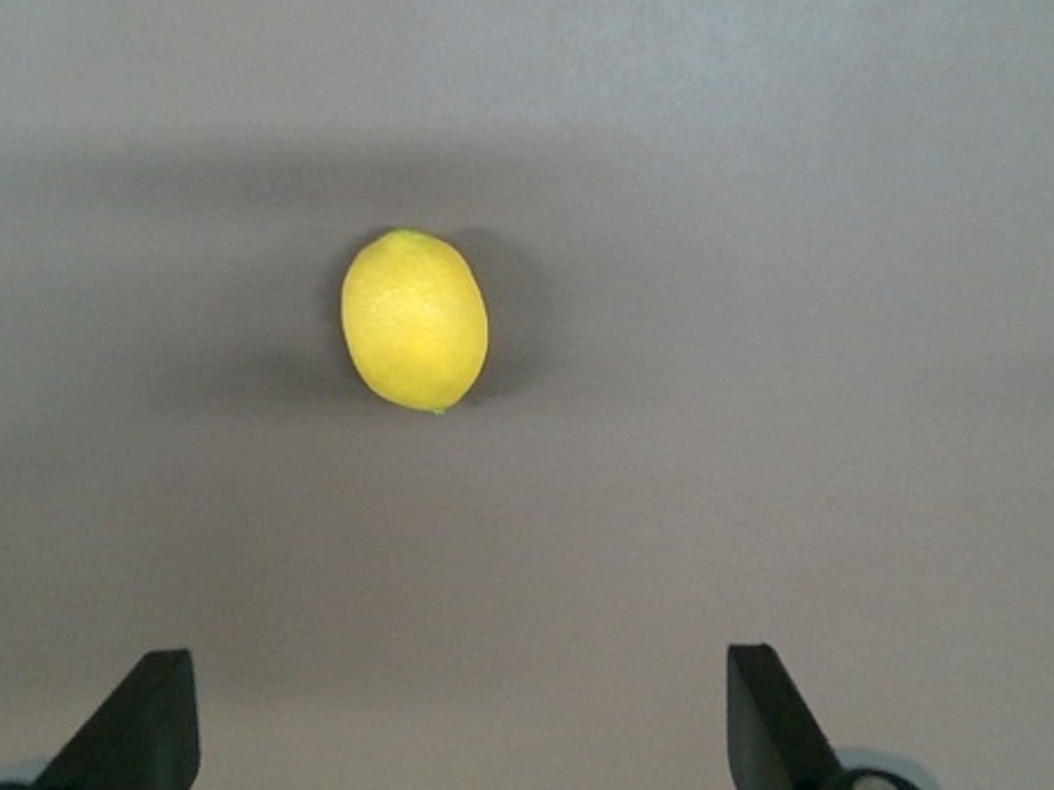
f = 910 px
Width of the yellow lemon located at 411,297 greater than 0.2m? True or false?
False

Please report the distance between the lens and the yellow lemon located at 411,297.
Close to 0.381m.

